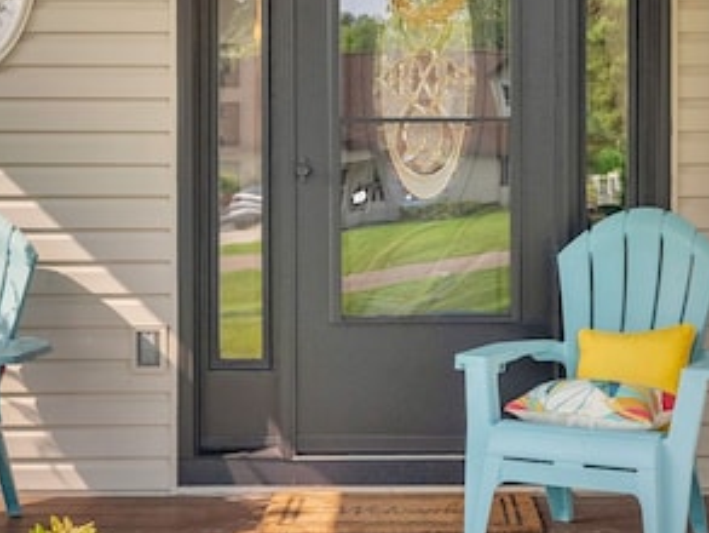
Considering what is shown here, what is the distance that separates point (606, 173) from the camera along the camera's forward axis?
426 centimetres

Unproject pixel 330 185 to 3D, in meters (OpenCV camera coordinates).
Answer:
(-0.08, -0.27, 4.25)

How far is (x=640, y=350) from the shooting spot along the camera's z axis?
358 cm

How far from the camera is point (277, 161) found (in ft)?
14.0

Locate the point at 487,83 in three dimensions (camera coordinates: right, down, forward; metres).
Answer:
(0.44, -0.60, 4.22)

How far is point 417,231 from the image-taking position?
168 inches

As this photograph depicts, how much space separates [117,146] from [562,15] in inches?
59.1

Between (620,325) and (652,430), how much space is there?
555 mm

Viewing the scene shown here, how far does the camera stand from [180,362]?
4258 mm

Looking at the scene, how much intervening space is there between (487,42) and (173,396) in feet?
5.03

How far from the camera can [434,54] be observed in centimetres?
422

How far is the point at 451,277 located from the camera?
14.0 feet

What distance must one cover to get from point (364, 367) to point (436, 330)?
0.87 ft

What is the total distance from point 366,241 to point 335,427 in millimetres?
621

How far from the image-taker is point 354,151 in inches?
167

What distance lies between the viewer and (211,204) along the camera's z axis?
432 centimetres

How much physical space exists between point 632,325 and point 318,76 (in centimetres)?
131

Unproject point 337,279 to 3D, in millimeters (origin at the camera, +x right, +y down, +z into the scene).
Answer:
(-54, 43, 4277)
